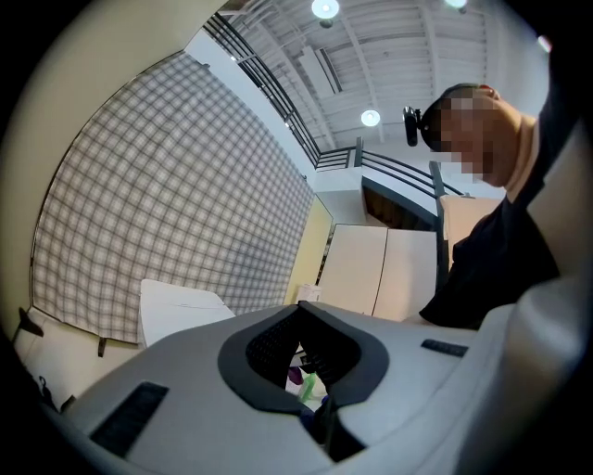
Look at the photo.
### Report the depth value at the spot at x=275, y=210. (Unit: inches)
50.4in

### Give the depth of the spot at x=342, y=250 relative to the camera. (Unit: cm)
235.6cm

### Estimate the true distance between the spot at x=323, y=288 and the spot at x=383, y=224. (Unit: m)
2.665m

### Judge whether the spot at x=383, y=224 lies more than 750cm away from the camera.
Nope

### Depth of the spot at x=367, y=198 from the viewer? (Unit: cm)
317.8cm

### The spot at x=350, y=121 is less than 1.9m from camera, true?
Nope

